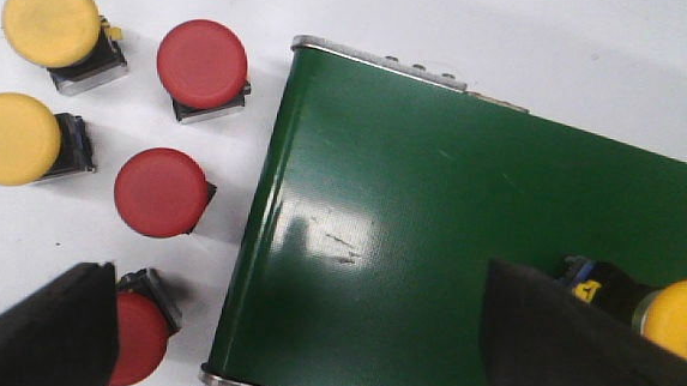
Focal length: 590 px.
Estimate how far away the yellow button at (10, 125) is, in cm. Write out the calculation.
Real size ~ 3.7 cm
Edge pixels: (10, 92), (10, 184)
Size in the image = 184 - 92 = 92 px
Depth = focal length * real size / size in the image = 590 * 3.7 / 92 = 23.7 cm
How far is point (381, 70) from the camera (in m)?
0.271
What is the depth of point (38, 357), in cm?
8.2
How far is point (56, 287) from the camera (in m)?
0.094
